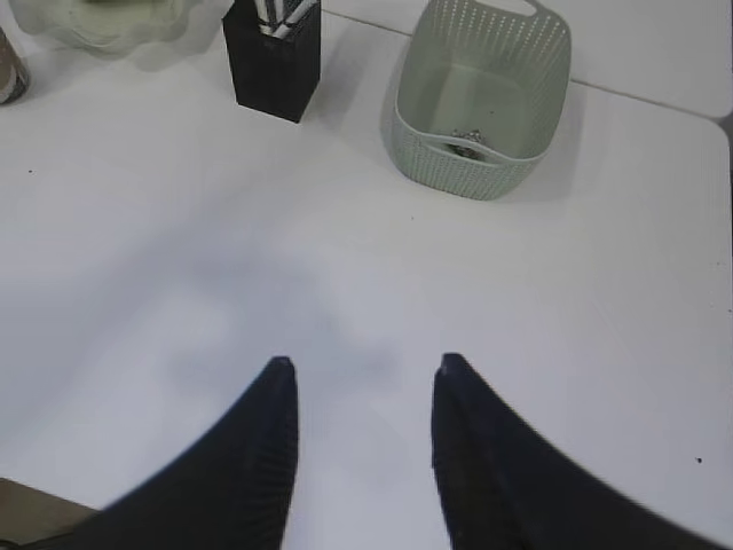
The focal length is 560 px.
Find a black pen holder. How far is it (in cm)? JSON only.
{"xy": [276, 71], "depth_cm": 54.5}
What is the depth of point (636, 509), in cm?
6.7
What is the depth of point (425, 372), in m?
0.49
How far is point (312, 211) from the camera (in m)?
0.56
